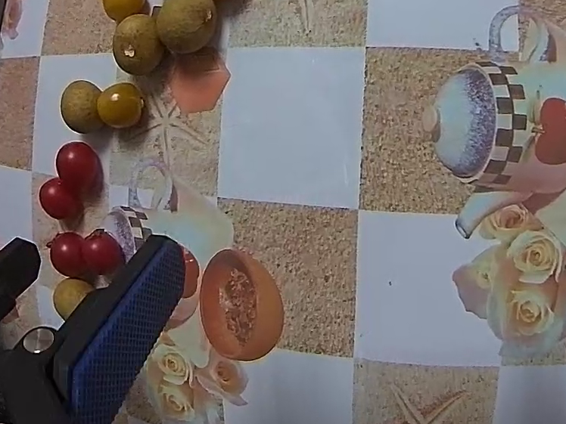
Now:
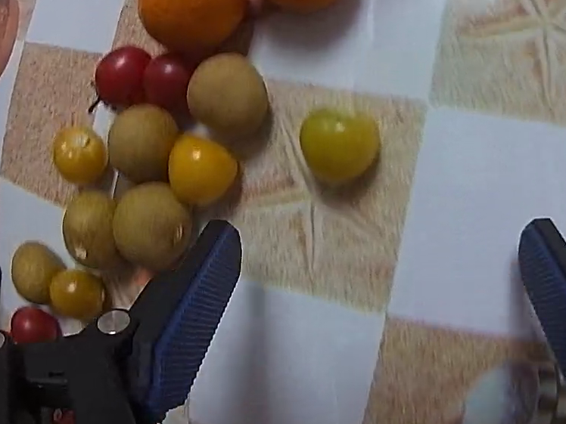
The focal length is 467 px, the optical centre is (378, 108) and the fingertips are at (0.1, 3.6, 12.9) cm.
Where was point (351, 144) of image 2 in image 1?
out of view
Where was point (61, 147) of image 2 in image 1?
out of view
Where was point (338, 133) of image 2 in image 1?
out of view
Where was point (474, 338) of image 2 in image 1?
[433, 53]
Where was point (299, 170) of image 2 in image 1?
out of view
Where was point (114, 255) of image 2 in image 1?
[157, 48]
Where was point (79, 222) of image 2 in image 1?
[130, 28]
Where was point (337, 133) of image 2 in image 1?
out of view
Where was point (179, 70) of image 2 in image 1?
out of view
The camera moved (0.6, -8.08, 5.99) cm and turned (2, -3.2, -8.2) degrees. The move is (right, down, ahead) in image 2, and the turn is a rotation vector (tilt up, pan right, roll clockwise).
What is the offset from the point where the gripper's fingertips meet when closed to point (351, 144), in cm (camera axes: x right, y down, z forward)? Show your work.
Match in image 1: out of view, so can't triangulate
Estimated depth ≈ 12.7 cm
Right of the camera = (x - centre x) × depth / focal length = (351 - 378) × 12.7 / 467 = -0.7 cm
Down from the camera = (y - centre y) × depth / focal length = (144 - 108) × 12.7 / 467 = 1.0 cm
From the fingertips = (right, down, depth) - fingertips = (-0.7, 1.0, 12.7) - (0.1, 3.6, 12.9) = (-0.8, -2.6, -0.2) cm
Between the fingers? no
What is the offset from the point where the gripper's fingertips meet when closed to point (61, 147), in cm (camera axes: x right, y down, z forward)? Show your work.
Match in image 1: out of view, so can't triangulate
Estimated depth ≈ 14.0 cm
Right of the camera ≈ -11.5 cm
Down from the camera ≈ 1.4 cm
From the fingertips = (right, down, depth) - fingertips = (-11.5, 1.4, 14.0) - (0.1, 3.6, 12.9) = (-11.6, -2.2, 1.1) cm
Between the fingers? no
